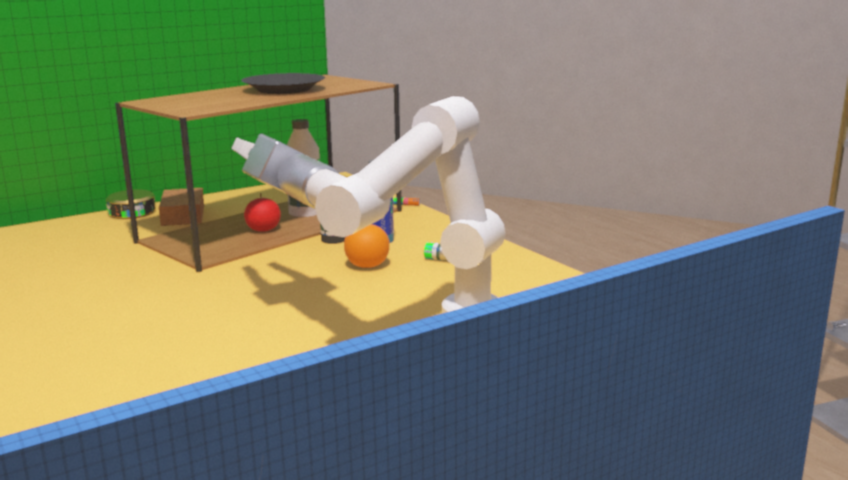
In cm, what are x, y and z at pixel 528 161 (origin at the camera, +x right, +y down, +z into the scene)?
(54.0, -40.5, 428.2)

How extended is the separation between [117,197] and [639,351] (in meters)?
1.10

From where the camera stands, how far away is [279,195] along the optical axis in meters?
1.65

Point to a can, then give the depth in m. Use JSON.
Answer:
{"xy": [121, 206], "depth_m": 1.502}

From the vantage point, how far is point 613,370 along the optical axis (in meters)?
0.74

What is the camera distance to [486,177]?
4412mm

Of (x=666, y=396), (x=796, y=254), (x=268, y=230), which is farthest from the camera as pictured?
(x=268, y=230)

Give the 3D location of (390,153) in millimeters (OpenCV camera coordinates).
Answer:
(-38, -98, 940)

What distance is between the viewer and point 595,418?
2.438ft

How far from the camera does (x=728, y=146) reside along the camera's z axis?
383.5cm

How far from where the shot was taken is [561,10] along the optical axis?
3979mm

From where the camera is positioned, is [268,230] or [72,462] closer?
[72,462]

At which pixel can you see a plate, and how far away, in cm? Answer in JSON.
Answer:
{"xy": [283, 79], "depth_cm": 145.7}

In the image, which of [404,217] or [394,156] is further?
[404,217]

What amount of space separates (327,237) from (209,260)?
0.20 meters

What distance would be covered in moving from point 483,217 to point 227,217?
65.7 cm

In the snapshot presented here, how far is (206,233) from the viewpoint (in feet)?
4.64

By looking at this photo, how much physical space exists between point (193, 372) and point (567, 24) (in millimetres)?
3398

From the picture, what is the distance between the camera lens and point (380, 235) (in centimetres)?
123.9
